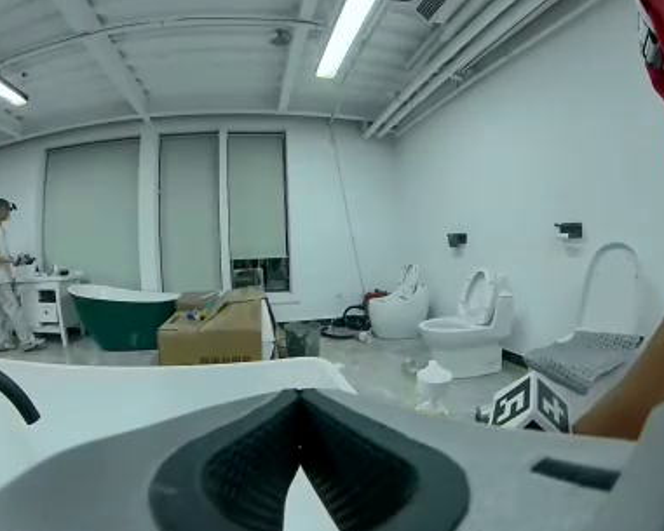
Need depth of the spot at (379,86) from the camera.
=> Roughly 2.98 meters from the viewpoint.
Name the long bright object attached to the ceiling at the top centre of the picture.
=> A fluorescent ceiling light
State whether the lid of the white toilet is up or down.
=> The toilet lid is up.
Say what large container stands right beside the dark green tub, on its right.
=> A cardboard box stands to the right of the dark green tub.
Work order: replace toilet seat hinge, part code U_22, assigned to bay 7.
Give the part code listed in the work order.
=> The part code is U_22.
